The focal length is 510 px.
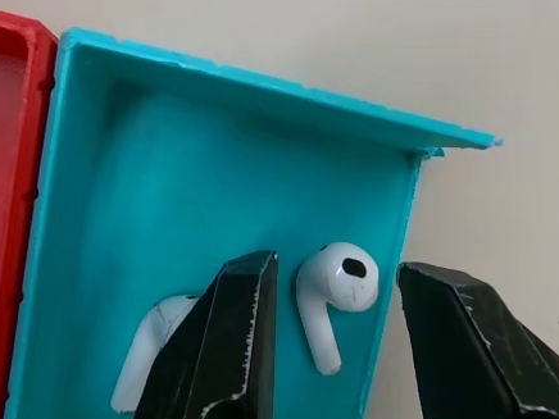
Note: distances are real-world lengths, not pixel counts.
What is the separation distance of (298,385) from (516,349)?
2.47 inches

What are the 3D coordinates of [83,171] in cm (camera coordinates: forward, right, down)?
(9.8, -3.7, -0.7)

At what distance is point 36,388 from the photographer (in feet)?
0.29

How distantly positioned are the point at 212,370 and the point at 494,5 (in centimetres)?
10.7

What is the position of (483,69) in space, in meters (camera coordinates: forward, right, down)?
(0.120, 0.049, -0.033)

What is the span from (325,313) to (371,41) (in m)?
0.06

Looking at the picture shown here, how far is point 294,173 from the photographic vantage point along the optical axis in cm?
11.3

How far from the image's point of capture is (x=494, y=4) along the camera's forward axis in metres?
0.12

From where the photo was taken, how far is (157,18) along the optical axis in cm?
10.8

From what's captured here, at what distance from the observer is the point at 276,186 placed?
0.11 meters

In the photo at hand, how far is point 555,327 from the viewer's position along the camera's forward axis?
130 mm

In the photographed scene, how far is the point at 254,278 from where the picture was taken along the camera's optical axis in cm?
9.2

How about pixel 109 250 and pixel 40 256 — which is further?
pixel 109 250

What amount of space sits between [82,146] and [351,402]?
8.2 cm

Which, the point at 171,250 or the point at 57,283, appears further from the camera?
the point at 171,250

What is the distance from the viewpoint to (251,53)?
11.2 cm

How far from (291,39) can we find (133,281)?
2.47 inches

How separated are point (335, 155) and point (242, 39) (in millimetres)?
32

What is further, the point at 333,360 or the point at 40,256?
the point at 333,360

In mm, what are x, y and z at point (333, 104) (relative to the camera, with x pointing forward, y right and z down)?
(80, 9, -16)

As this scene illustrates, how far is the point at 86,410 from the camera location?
11.0 centimetres
